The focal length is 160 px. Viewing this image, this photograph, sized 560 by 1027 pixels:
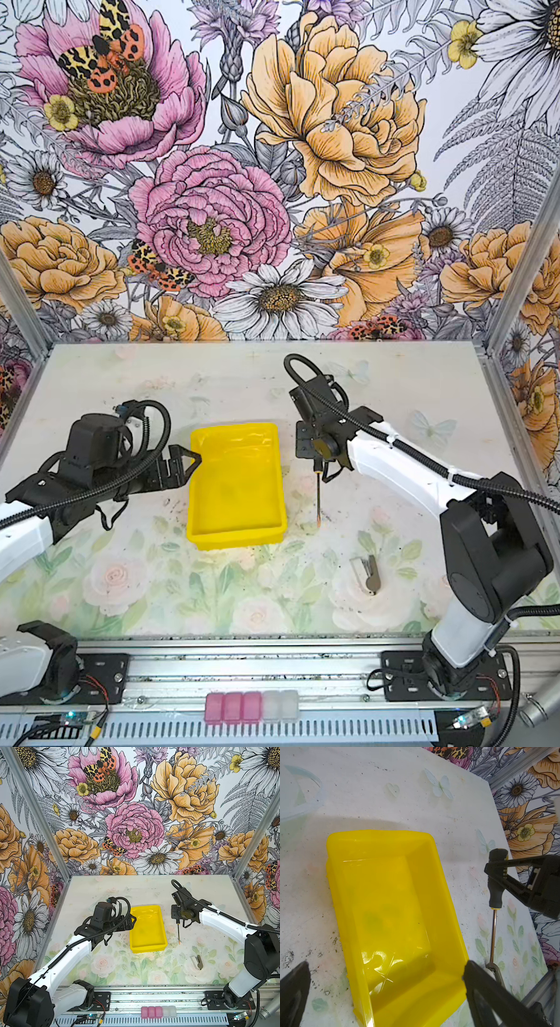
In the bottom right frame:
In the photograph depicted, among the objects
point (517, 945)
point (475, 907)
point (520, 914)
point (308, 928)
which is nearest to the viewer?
point (308, 928)

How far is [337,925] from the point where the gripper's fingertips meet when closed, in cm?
15.8

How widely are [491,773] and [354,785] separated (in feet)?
2.124

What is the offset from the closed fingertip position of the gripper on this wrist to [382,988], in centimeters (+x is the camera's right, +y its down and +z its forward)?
(-3.9, 9.7, 14.4)

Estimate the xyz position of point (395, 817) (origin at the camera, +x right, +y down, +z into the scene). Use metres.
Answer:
(-0.055, -0.144, 0.339)

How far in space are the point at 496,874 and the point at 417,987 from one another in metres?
0.214

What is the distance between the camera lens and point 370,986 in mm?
227

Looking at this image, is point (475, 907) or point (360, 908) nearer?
point (360, 908)

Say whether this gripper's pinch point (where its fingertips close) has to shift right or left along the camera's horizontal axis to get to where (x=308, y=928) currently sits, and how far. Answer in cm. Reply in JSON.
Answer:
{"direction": "left", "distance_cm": 13.1}

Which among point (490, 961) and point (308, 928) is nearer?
point (308, 928)

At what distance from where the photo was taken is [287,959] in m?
0.168

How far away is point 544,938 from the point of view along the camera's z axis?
69.4 centimetres

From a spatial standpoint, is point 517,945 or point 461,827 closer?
point 461,827

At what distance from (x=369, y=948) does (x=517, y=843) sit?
728 mm

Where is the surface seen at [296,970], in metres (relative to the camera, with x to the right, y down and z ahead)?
(-0.064, 0.041, 0.072)

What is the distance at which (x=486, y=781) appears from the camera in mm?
706

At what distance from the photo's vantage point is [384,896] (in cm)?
27.2

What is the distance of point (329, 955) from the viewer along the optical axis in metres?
0.200

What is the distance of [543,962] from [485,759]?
69.6cm

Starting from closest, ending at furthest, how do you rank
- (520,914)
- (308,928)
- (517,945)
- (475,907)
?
(308,928)
(475,907)
(517,945)
(520,914)

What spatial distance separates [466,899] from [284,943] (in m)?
0.386

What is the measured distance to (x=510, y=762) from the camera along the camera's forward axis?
691 millimetres

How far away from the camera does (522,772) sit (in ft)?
2.287

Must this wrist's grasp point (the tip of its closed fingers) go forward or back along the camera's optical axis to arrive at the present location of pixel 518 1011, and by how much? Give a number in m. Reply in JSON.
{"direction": "back", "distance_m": 0.022}

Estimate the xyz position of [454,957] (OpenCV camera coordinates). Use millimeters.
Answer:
(54, 109, 277)

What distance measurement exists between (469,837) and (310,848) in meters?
0.439

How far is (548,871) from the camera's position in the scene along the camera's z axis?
0.742 feet
